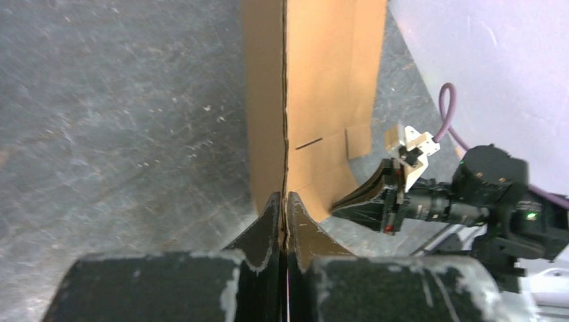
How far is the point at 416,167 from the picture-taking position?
347 millimetres

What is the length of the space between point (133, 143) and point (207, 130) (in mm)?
96

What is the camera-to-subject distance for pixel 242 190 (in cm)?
41.1

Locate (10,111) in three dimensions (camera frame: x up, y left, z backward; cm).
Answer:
(5.4, 29.5, -30.4)

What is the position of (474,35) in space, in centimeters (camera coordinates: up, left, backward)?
(30.1, -44.0, -68.1)

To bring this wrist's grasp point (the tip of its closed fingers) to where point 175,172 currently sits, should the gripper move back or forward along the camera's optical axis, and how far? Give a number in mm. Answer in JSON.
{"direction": "forward", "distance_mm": 223}

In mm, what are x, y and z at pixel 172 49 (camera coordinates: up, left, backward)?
(164, 170, -419)

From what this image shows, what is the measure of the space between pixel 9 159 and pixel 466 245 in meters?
0.780

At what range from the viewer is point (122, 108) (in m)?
0.361

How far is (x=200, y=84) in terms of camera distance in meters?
0.426

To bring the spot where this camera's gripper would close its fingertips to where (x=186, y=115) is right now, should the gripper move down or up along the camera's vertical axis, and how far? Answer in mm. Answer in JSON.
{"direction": "up", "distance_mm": 84}

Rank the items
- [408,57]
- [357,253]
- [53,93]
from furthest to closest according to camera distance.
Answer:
[408,57], [357,253], [53,93]

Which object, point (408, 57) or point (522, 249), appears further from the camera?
point (408, 57)

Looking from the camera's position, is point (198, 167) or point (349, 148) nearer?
point (198, 167)

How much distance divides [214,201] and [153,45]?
236 mm

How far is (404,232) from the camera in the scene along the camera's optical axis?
0.556 metres

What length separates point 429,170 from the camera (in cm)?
65.9

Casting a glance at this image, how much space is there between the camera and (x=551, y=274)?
40.6 cm

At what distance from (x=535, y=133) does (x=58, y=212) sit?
2.837 ft

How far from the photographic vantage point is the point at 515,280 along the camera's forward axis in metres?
0.433

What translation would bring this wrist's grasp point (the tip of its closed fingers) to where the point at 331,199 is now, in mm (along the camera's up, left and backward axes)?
(-44, -72, -330)

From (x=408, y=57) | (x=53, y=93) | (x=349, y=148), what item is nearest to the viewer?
(x=53, y=93)

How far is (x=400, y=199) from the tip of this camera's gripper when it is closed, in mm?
269

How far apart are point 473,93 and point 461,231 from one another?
0.341m

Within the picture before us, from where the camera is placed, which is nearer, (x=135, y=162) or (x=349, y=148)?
(x=135, y=162)

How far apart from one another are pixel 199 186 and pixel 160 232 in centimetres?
7.3

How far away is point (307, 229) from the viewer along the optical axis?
9.6cm
